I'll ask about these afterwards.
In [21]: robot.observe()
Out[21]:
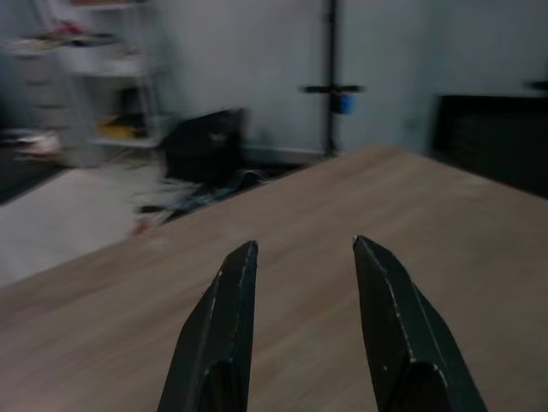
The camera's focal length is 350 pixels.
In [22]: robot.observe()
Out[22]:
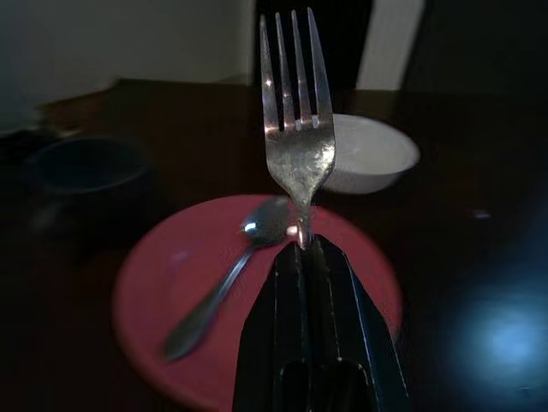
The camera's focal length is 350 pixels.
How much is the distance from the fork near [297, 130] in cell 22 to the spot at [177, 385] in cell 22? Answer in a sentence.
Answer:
That's roughly 151 mm.
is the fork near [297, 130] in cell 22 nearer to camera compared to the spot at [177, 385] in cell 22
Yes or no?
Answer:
Yes
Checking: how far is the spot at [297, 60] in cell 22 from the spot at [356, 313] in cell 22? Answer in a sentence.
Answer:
It comes to 95 mm.
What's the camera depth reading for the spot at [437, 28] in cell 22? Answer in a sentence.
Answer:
I'd say 943 mm.
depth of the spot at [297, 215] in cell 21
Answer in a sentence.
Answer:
I'd say 465 mm.
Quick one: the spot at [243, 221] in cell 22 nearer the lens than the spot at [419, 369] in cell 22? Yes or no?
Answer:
No
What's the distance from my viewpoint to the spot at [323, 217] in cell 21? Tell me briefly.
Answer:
461 mm, roughly.
